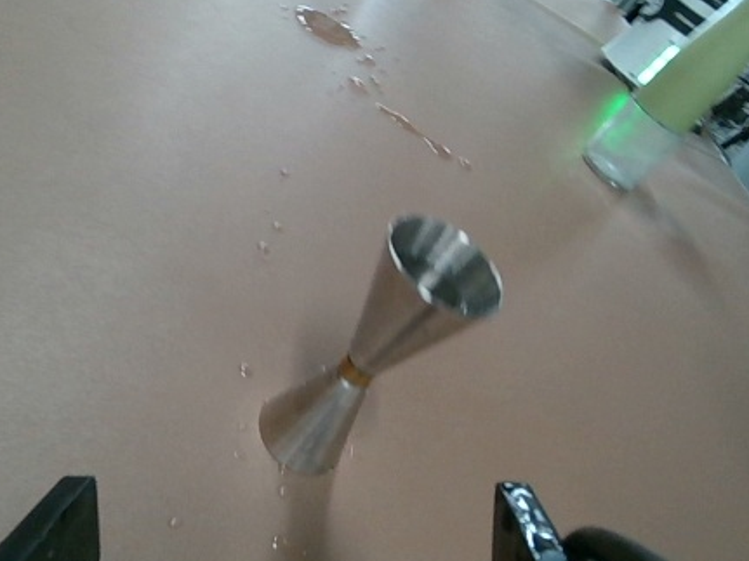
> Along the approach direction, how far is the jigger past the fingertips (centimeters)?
8.3 centimeters
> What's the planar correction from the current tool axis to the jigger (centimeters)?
right by 2.4 centimeters; up by 2.6 centimeters
